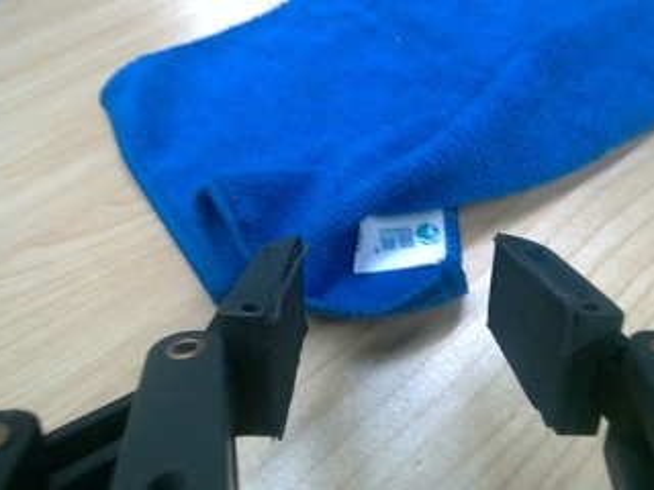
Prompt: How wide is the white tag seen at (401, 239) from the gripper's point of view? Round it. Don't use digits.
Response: Two centimetres

